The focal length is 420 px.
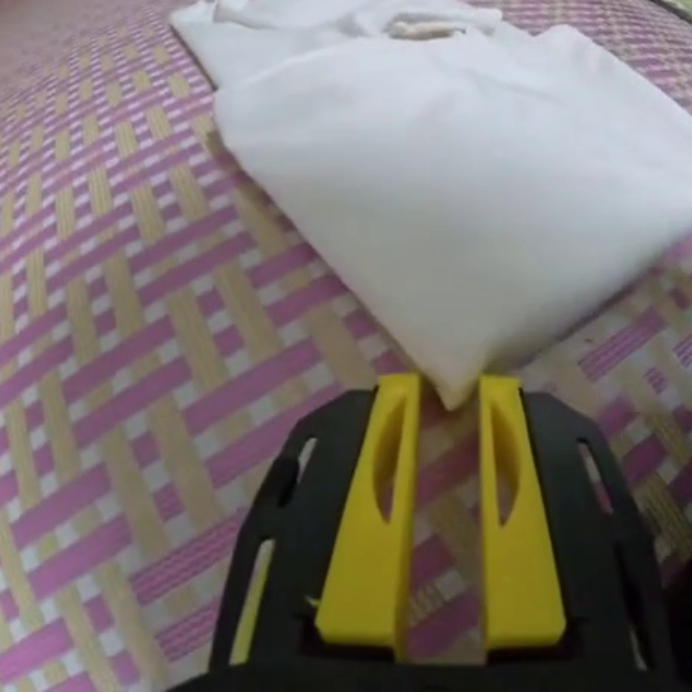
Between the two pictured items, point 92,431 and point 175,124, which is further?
point 175,124

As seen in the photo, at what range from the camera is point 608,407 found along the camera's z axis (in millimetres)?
193

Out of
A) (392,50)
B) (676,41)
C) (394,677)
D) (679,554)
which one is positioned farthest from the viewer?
(676,41)

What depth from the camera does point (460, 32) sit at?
325 mm

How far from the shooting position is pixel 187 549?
0.180 meters

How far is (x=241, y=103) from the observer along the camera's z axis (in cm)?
28.3

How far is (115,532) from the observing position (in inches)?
7.31

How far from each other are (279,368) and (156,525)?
0.320 feet

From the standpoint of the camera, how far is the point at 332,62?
28.1 centimetres

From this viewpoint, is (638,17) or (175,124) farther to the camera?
(638,17)

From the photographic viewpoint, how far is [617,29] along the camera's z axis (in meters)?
0.438

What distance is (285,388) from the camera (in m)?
0.210

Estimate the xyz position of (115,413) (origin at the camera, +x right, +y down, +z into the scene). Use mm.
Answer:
(-125, 33, 213)

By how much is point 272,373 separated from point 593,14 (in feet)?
2.296

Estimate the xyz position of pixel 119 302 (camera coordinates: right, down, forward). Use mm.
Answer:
(-138, -27, 245)

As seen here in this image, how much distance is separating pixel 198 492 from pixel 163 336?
87mm

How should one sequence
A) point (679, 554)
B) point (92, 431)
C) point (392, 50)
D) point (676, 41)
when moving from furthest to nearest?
1. point (676, 41)
2. point (392, 50)
3. point (92, 431)
4. point (679, 554)

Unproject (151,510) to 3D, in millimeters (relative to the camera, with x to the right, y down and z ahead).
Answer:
(-97, 75, 189)

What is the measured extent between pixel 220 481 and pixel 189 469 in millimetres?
18

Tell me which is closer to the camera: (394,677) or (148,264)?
(394,677)

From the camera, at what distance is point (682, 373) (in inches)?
7.74

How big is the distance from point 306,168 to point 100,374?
165mm

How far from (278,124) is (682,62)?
58.4cm
